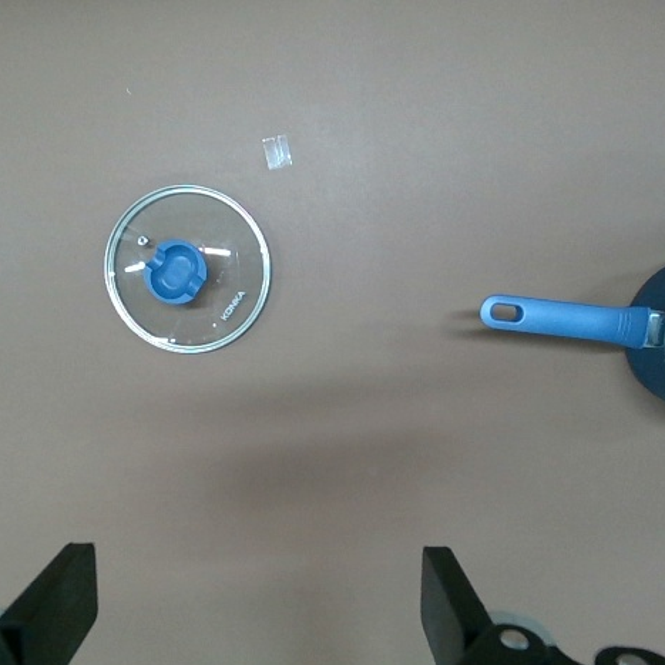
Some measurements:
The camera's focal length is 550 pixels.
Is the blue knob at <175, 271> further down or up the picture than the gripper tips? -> Up
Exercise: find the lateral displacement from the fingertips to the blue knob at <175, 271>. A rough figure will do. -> Left 0.10 m
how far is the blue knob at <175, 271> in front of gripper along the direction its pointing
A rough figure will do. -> 0.37 m
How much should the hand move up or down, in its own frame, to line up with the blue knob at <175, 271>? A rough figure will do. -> Up 0.10 m
